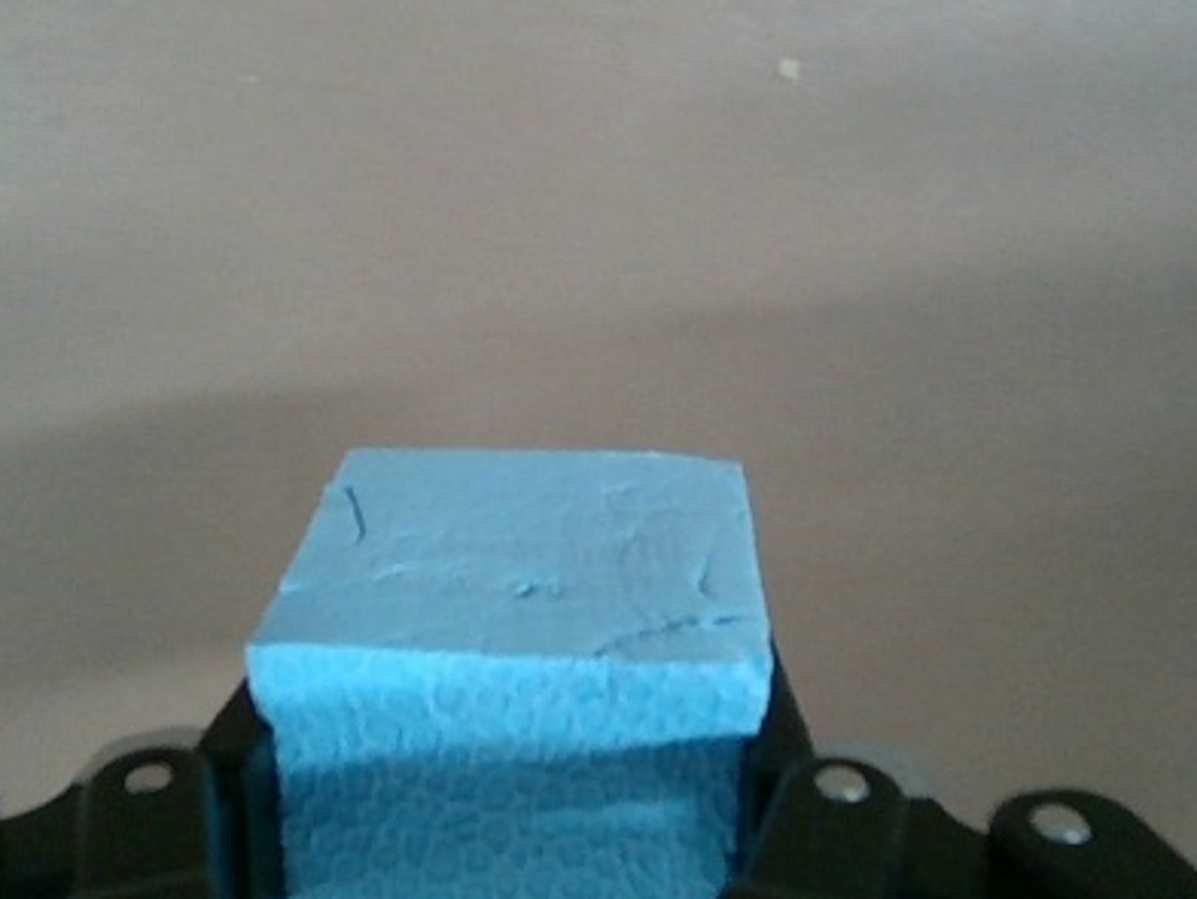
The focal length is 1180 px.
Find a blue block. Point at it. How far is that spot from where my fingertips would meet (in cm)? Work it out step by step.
Where the fingertips would meet: at (526, 721), depth: about 16.4 cm
Blue block: at (513, 650), depth: about 11.6 cm
Forward = object depth - fingertip depth = 11.6 - 16.4 = -4.8 cm
Right of the fingertips: about 0.2 cm
Down from the fingertips: about -2.5 cm
Total distance = sqrt(forward^2 + right^2 + down^2) = sqrt((-4.8)^2 + 0.2^2 + (-2.5)^2) = 5.4 cm
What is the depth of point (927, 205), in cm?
34.4
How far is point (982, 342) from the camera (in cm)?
35.2
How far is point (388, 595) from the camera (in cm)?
12.5
